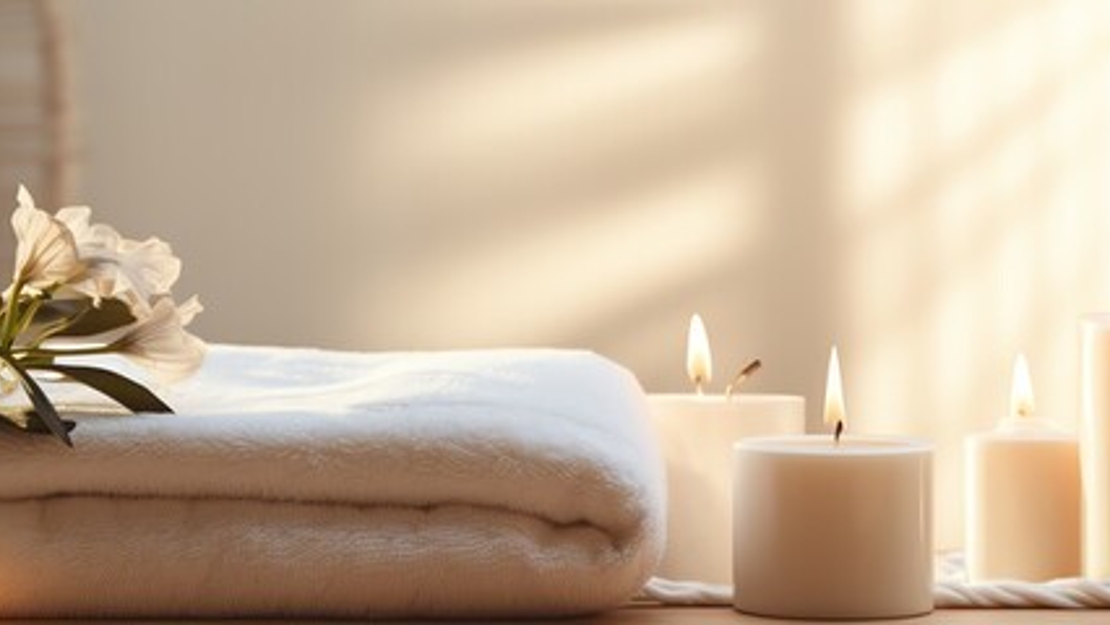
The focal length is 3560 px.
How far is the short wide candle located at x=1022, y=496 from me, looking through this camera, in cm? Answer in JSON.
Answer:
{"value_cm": 177.4}
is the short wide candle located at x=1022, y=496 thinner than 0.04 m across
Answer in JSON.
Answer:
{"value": false}
